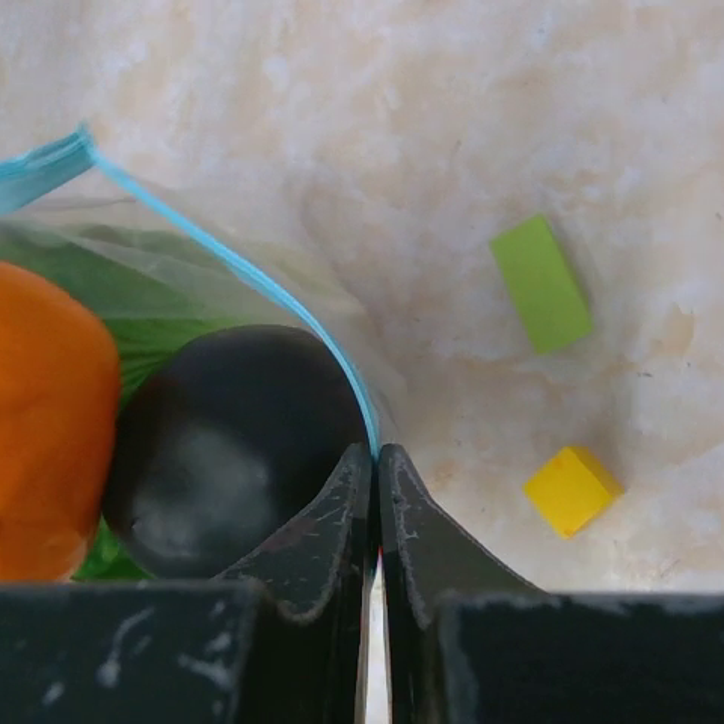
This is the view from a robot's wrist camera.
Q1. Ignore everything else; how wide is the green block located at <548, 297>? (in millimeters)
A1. 25 mm.

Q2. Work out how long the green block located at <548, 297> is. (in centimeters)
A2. 5.3 cm.

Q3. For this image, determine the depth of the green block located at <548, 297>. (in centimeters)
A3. 26.1 cm.

